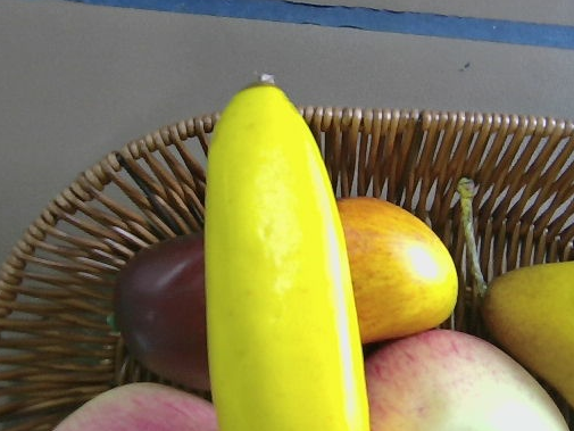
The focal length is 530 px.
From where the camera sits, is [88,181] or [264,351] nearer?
[264,351]

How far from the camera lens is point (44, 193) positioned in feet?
0.77

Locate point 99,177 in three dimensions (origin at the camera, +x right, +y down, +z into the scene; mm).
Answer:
(-67, -13, 188)

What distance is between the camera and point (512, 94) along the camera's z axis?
23.0 centimetres

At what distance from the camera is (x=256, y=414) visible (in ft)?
0.41

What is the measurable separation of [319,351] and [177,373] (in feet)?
0.22

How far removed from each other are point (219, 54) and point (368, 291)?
12.9 cm

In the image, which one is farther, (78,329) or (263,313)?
(78,329)

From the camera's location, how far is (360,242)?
0.565ft

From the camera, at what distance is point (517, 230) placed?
0.715ft

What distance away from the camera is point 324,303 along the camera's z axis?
0.13 metres

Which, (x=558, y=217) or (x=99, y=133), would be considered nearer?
(x=558, y=217)

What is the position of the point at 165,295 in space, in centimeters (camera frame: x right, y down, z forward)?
(-4.0, 2.6, 17.4)

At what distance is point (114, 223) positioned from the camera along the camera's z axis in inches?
7.94

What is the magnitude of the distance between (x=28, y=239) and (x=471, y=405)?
15.8cm

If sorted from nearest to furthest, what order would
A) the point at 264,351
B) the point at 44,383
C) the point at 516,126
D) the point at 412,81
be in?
1. the point at 264,351
2. the point at 516,126
3. the point at 44,383
4. the point at 412,81

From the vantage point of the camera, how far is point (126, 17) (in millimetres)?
236

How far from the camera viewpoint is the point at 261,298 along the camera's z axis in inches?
5.14

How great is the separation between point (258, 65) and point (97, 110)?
0.07 m

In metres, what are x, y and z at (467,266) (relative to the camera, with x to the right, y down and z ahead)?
(0.073, 0.021, 0.214)

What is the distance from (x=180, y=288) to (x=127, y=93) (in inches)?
4.19

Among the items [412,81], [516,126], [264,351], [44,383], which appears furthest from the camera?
[412,81]

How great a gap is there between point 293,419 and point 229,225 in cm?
5.0
